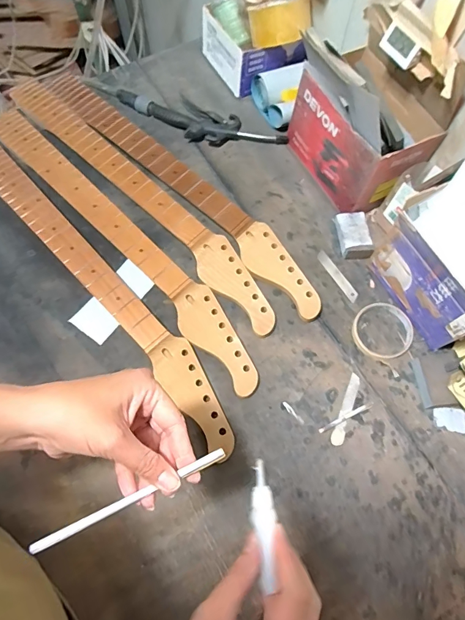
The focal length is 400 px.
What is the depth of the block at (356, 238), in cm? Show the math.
Edges: (348, 213), (360, 259)
Physical size ≈ 7.7 cm
Apparent size = √((360 − 348)² + (259 − 213)²) = 48 px
Depth = focal length × physical size / apparent size = 400 × 7.7 / 48 = 64.2 cm
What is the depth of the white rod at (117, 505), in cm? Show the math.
Edges: (29, 551), (225, 452)
Physical size ≈ 17.0 cm
Apparent size = √((225 − 29)² + (551 − 452)²) = 220 px
Depth = focal length × physical size / apparent size = 400 × 17.0 / 220 = 30.9 cm
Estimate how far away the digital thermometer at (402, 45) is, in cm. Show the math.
Edges: (385, 32), (416, 62)
Physical size ≈ 5.7 cm
Apparent size = √((416 − 385)² + (62 − 32)²) = 43 px
Depth = focal length × physical size / apparent size = 400 × 5.7 / 43 = 53.0 cm
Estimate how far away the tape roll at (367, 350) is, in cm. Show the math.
Edges: (351, 332), (414, 332)
Physical size ≈ 9.2 cm
Apparent size = 414 − 351 = 63 px
Depth = focal length × physical size / apparent size = 400 × 9.2 / 63 = 58.4 cm
